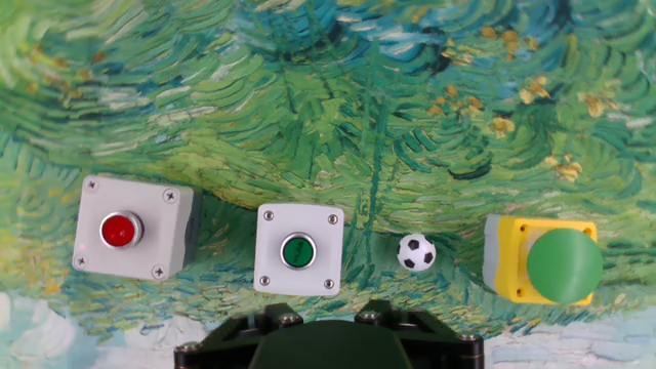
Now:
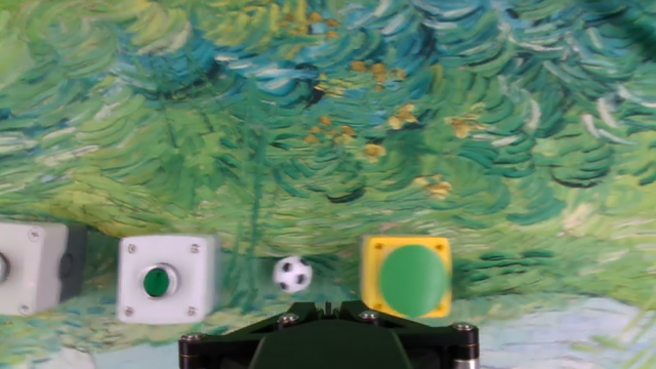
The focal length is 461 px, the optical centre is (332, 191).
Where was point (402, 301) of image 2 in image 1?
[551, 285]
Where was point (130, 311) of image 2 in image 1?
[266, 280]
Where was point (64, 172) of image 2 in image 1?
[177, 133]
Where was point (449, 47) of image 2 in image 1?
[584, 17]
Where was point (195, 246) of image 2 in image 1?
[333, 217]
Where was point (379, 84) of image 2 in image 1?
[510, 53]
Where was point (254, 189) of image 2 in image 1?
[374, 160]
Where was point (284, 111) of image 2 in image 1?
[408, 78]
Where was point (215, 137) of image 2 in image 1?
[335, 104]
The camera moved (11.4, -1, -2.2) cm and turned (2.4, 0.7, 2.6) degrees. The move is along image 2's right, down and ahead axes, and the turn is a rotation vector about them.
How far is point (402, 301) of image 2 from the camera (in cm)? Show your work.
In image 1: (551, 285)
Lens distortion: small
Corrected for the turn = (551, 285) rotated by (-2.4, -0.7, -2.6) degrees = (551, 295)
Parallax in x = 551 - 402 = 149 px
Pixels from centre = 551 - 332 = 219 px
Depth = (focal length * move right - pixels from centre * move ahead) / parallax = (461 * 11.4 - 219 * (-2.2)) / 149 = (5255.4 - (-481.8)) / 149 = 5737.2 / 149 = 38.5 cm
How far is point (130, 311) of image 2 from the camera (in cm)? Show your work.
In image 1: (266, 280)
Lens distortion: small
Corrected for the turn = (266, 280) rotated by (-2.4, -0.7, -2.6) degrees = (264, 303)
Parallax in x = 264 - 130 = 134 px
Pixels from centre = 264 - 332 = -68 px
Depth = (focal length * move right - pixels from centre * move ahead) / parallax = (461 * 11.4 - (-68) * (-2.2)) / 134 = (5255.4 - 149.6) / 134 = 5105.8 / 134 = 38.1 cm
